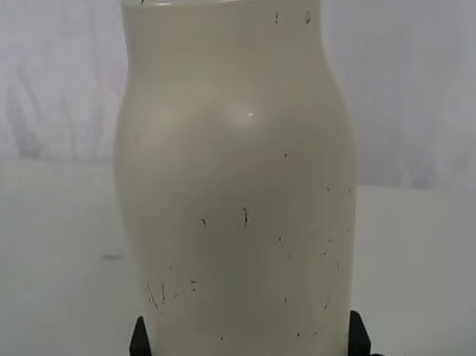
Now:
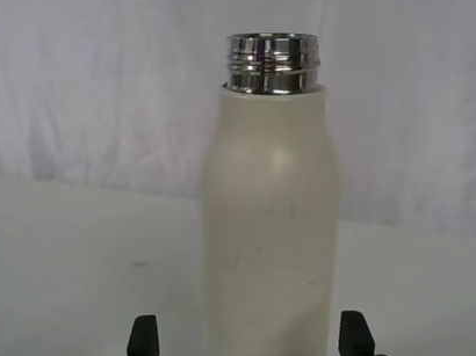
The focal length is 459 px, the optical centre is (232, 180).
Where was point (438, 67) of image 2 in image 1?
out of view
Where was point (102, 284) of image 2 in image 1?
[67, 283]
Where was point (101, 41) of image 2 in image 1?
out of view
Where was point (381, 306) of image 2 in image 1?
[410, 301]
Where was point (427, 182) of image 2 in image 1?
[468, 132]
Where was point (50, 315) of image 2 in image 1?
out of view
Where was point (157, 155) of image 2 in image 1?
hidden
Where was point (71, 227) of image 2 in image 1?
[45, 211]
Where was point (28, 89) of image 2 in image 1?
out of view
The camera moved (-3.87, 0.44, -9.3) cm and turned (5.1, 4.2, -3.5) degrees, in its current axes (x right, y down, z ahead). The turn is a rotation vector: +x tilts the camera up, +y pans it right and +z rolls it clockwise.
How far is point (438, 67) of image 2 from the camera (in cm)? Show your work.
In image 1: out of view, so can't triangulate
Estimated depth ≈ 51.4 cm
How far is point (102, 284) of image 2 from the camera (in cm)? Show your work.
In image 1: (67, 283)
Lens distortion: small
Corrected for the turn = (67, 283) rotated by (-5.1, -4.2, 3.5) degrees = (16, 319)
Parallax in x = 16 - 102 = -86 px
Pixels from centre = 16 - 232 = -216 px
Depth = (focal length * move right - pixels from centre * move ahead) / parallax = (459 * (-3.87) - (-216) * (-9.3)) / (-86) = (-1776.33 - 2008.8) / (-86) = -3785.13 / (-86) = 44.0 cm
